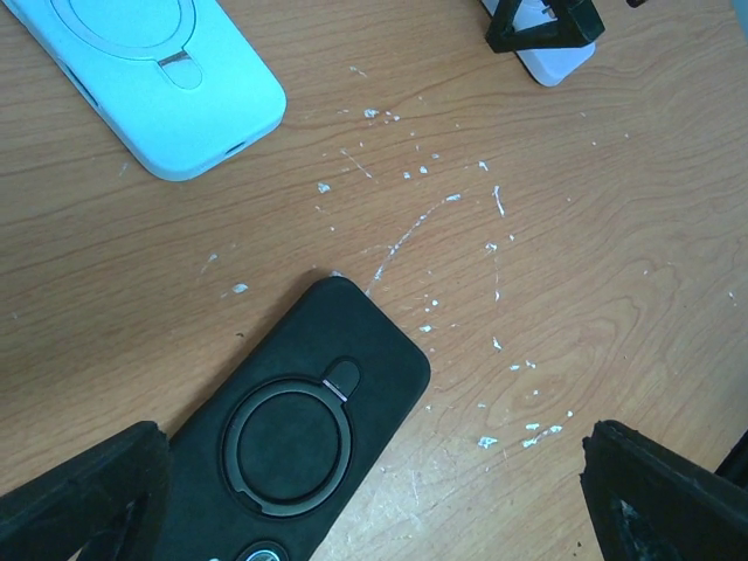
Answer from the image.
The side offset from the fingertips to the phone located at 165,69 works out to 9.3 cm left.
Along where the gripper points, the separation between its tips and the phone located at 165,69 is 14.6 cm.
In the end effector frame, the vertical misalignment between the approach axis and the phone located at 165,69 is 7.3 cm up.
